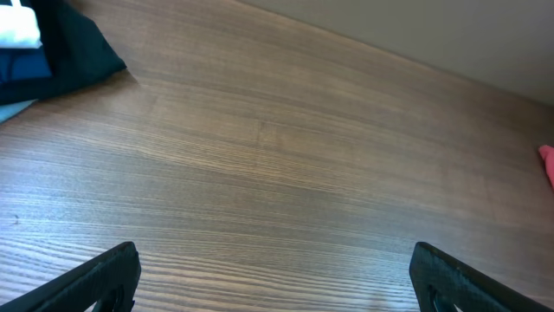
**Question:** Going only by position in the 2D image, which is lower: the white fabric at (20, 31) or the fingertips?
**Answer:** In the 2D image, the fingertips appear lower than the white fabric at (20, 31).

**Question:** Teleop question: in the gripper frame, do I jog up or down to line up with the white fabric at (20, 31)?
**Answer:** It's up.

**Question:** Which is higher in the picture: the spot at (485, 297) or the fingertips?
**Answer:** The fingertips are higher in the picture.

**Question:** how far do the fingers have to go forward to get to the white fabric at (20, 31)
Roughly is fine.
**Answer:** It's 25 centimeters.

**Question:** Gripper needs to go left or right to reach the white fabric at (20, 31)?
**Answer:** Left, as far as I can tell.

